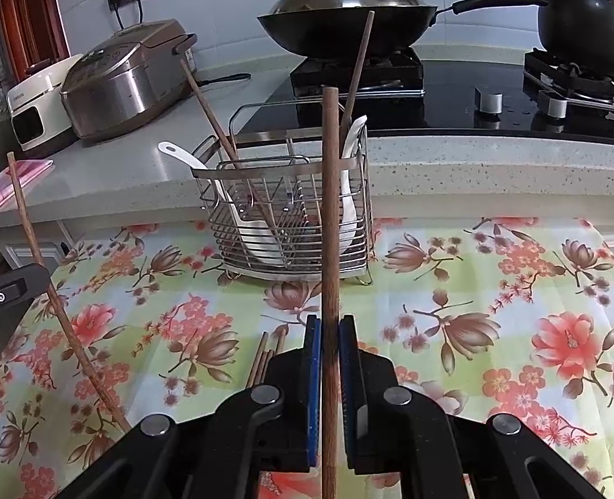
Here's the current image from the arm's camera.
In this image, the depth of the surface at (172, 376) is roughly 30.5 centimeters.
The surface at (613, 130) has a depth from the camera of 34.7 centimeters.
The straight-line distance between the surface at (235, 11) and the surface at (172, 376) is 87.7 centimeters.
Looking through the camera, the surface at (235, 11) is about 75.7 centimeters away.
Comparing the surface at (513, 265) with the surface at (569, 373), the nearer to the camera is the surface at (569, 373).
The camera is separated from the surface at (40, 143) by 67.5 centimeters.
